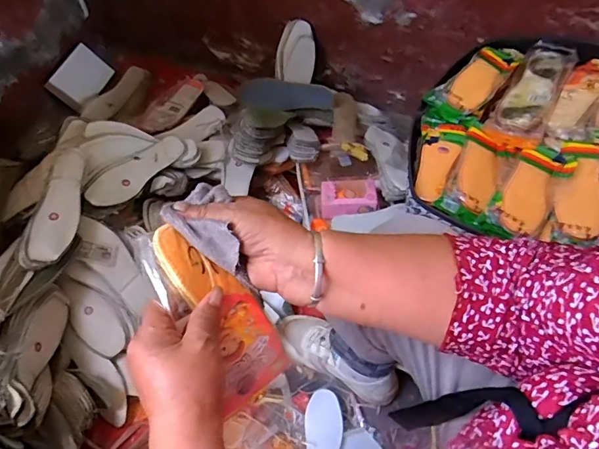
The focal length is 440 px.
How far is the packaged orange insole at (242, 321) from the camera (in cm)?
35.7
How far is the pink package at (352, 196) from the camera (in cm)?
90.0
